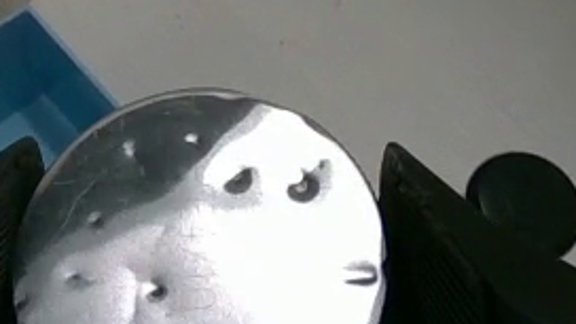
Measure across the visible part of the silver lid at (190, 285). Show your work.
Physical size ≈ 5.3 cm
Edge pixels: (18, 285), (384, 285)
Size in pixels = 384 - 18 = 366 px
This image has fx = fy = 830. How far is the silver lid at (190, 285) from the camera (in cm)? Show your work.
Depth = focal length · physical size / size in pixels = 830 · 5.3 / 366 = 12.0 cm
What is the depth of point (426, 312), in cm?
11.1
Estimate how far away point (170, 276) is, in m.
0.120
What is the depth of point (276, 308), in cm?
11.7
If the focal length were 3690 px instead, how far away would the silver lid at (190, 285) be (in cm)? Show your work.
Depth = focal length · physical size / size in pixels = 3690 · 5.3 / 366 = 53.4 cm
